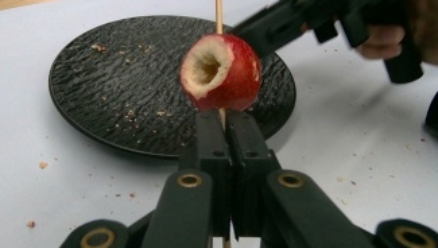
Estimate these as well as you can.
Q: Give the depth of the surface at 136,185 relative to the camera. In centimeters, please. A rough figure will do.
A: 19
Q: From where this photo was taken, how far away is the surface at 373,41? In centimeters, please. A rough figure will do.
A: 23
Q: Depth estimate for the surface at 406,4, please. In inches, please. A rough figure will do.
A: 9
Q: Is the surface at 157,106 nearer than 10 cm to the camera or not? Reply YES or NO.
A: NO.
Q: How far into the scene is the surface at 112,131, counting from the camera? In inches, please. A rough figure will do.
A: 8
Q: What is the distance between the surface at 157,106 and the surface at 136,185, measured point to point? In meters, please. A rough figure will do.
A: 0.07
